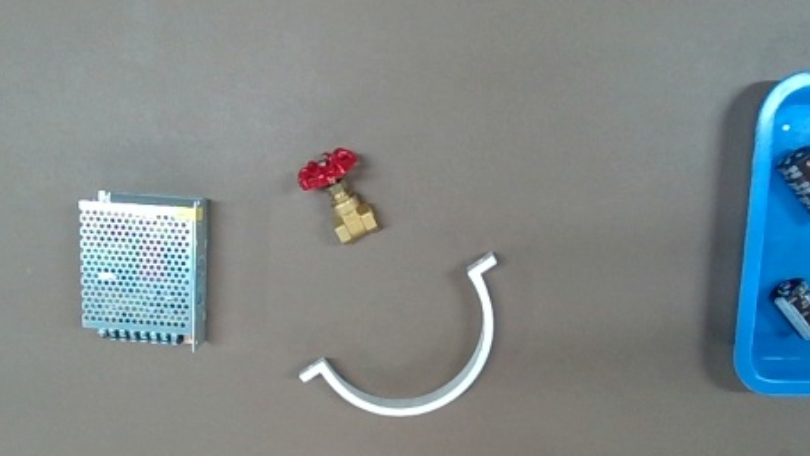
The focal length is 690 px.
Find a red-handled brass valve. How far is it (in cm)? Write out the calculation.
Location: (355, 219)
Edges: (320, 155), (361, 236)
Size in the image = √((361 − 320)² + (236 − 155)²) = 91 px
Physical size ≈ 7.4 cm
Distance from the camera = focal length × physical size ÷ size in the image = 690 × 7.4 ÷ 91 = 56.1 cm
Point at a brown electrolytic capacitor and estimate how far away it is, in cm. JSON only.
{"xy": [805, 173], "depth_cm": 54.4}
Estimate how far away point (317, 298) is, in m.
0.615
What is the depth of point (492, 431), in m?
0.634
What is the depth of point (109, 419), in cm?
64.9
